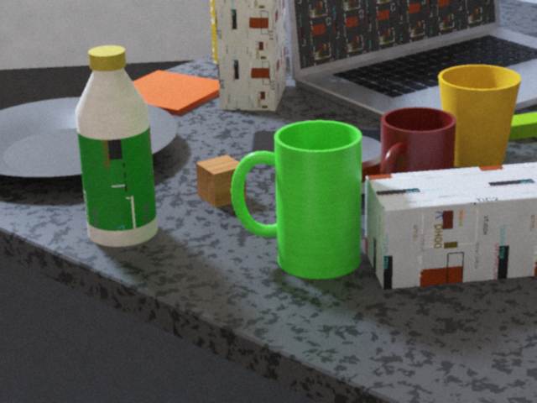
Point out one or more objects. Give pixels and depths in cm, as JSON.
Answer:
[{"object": "mug", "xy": [311, 197], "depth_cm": 86.8}, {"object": "tile", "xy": [176, 91], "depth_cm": 131.8}]

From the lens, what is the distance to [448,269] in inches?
34.54

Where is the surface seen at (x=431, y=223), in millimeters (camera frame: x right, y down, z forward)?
(126, 17, 859)

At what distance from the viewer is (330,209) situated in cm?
87.3

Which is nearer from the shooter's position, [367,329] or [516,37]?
[367,329]

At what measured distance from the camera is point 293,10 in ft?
4.317

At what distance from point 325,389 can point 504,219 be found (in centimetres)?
20.4

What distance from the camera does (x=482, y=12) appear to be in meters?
1.489

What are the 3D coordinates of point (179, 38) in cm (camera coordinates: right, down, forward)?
(-32.4, -59.2, 403.8)

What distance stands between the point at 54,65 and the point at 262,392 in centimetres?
225.3

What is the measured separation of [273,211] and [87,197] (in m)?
0.171

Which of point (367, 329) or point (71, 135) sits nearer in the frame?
point (367, 329)

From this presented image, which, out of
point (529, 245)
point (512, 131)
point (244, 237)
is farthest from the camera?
point (512, 131)

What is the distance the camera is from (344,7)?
1357mm

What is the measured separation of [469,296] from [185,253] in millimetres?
243

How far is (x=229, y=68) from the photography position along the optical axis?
125.2 centimetres

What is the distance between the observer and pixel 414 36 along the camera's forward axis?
1.430 metres

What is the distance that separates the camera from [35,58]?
158.60 inches
